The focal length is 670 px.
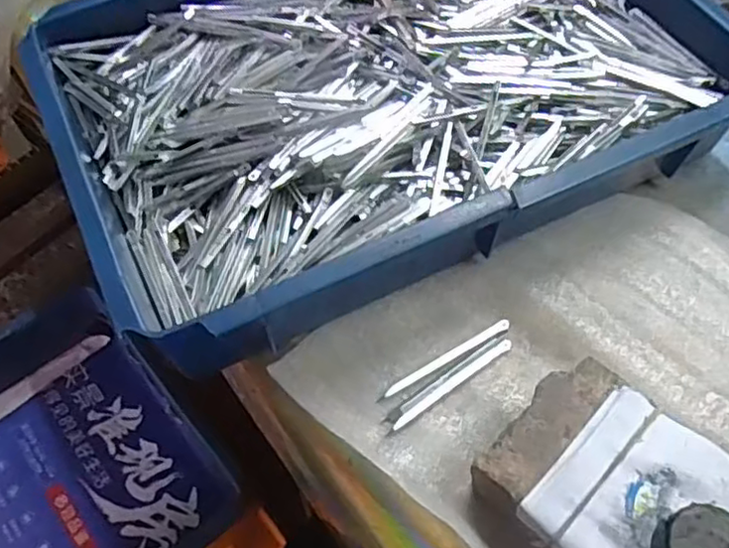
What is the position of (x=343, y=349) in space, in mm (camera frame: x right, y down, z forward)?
(-13, 46, 405)

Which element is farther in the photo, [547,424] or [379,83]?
[379,83]

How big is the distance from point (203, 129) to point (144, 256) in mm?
95

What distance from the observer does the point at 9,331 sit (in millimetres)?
628

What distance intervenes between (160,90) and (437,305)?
0.230 metres

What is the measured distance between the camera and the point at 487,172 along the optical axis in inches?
16.75

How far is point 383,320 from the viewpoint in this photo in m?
0.416

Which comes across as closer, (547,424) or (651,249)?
(547,424)

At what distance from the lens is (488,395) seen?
0.390m

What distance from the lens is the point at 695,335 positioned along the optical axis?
394 millimetres

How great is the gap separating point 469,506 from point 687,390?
0.140 metres

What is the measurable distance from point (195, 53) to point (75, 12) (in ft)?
0.277

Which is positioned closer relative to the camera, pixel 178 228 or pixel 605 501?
pixel 605 501

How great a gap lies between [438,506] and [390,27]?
0.316 m

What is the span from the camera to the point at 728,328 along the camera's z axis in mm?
396

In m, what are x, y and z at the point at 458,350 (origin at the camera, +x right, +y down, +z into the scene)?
(0.057, 0.046, 0.405)

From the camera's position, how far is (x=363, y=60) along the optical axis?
455 mm

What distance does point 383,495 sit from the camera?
14.66 inches

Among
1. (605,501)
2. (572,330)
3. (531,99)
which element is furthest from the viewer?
(531,99)

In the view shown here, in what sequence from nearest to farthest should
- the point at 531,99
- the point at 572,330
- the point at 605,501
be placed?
the point at 605,501 → the point at 572,330 → the point at 531,99

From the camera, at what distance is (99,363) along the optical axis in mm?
683

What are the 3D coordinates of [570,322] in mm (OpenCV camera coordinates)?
(123, 29, 403)

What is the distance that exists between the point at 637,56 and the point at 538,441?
28.6 cm
